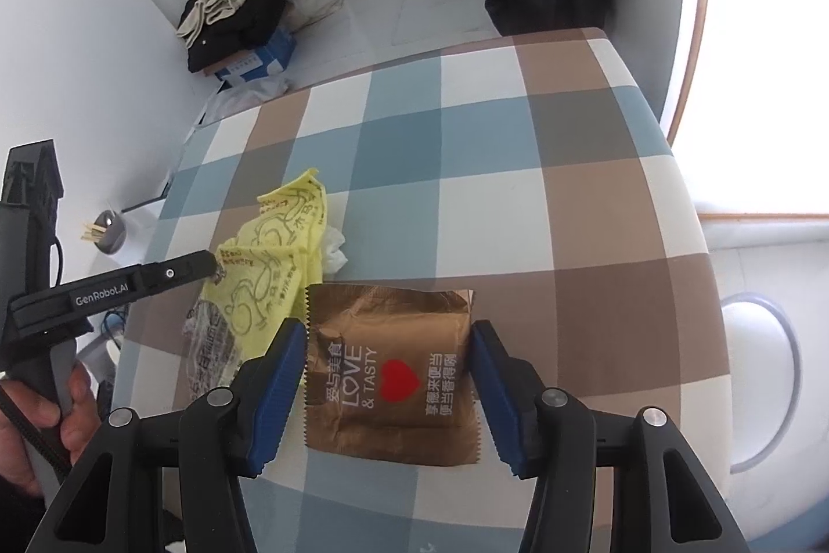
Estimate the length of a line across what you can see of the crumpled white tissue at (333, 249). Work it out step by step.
True size ~ 3.0 cm
Edges: (333, 226), (335, 273)
Apparent size = sqrt((335 - 333)**2 + (273 - 226)**2) = 47 px
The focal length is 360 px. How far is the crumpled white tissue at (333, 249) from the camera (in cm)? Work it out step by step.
Depth = focal length * true size / apparent size = 360 * 3.0 / 47 = 23.0 cm
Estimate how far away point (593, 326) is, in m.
0.145
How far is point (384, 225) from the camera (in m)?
0.218
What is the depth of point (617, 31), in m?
0.327
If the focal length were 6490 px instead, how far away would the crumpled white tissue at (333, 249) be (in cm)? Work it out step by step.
Depth = focal length * true size / apparent size = 6490 * 3.0 / 47 = 414.3 cm
